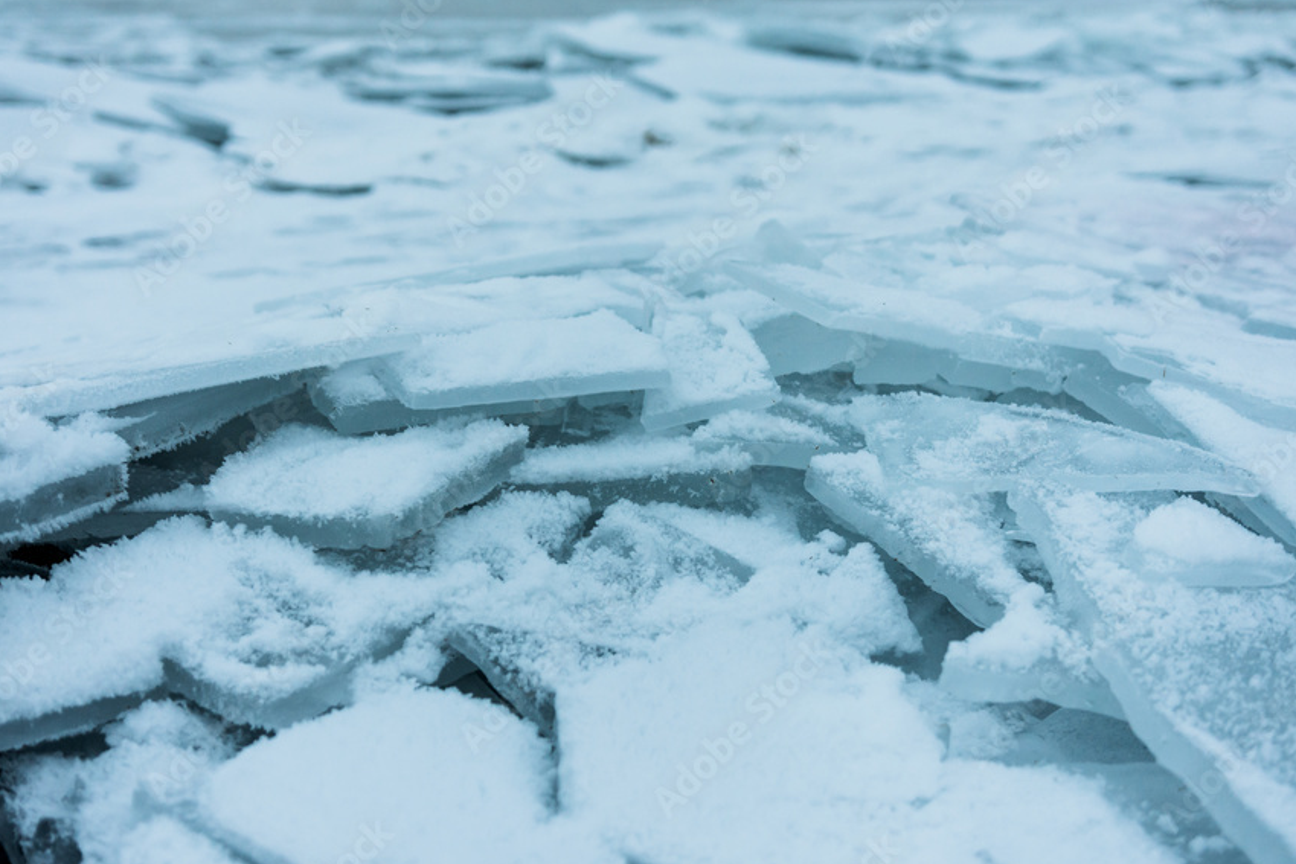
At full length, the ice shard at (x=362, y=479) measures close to 12 inches.
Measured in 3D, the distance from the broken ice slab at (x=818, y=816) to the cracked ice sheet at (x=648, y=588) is 11 inches.
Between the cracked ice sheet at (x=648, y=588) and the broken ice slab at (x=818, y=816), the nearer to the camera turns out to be the broken ice slab.
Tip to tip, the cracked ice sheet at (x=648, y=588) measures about 16 inches.
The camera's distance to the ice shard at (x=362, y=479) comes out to 39 inches.
